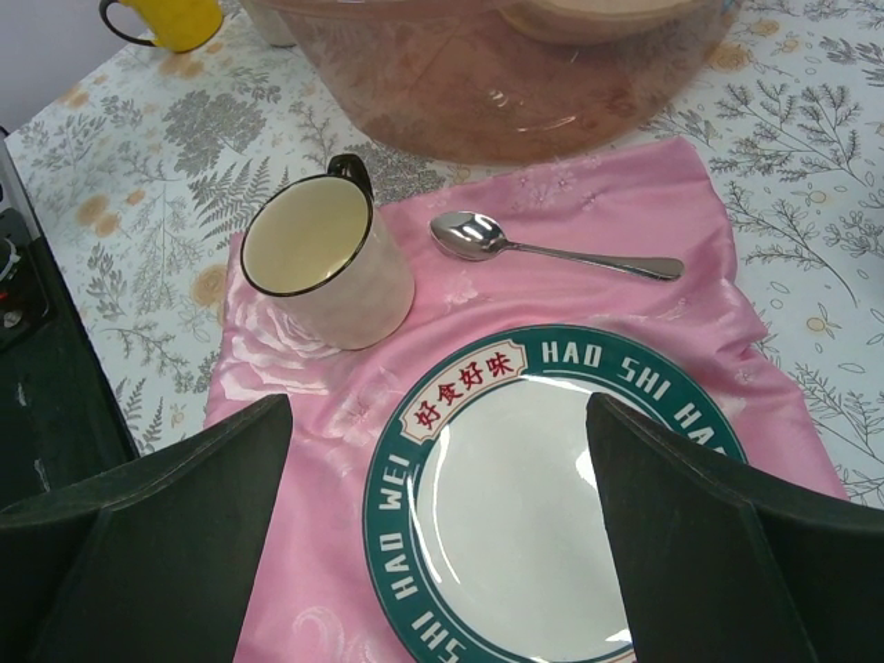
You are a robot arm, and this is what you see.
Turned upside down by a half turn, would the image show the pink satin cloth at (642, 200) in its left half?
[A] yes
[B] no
A
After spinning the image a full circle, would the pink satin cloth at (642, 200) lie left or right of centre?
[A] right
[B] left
A
